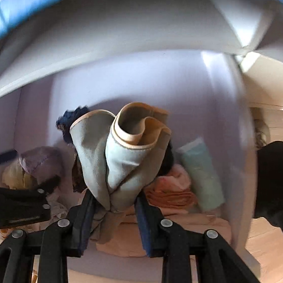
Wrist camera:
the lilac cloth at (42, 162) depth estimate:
230 millimetres.
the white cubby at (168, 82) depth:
273 millimetres.
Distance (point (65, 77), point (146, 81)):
189 millimetres.
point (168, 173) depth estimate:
208 millimetres.
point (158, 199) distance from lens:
203 millimetres.
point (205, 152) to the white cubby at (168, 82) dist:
141 millimetres.
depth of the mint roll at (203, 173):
213 millimetres.
